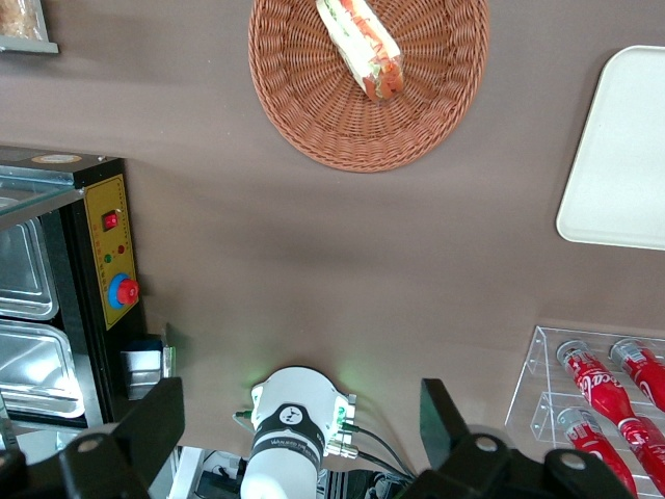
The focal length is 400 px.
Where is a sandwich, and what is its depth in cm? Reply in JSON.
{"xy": [360, 43], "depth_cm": 44.1}
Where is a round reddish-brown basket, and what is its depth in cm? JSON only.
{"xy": [312, 114], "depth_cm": 56.8}
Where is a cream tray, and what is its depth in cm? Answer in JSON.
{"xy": [623, 156], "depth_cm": 56.3}
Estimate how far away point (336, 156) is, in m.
0.556
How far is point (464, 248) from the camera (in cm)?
64.4
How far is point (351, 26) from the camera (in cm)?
44.9
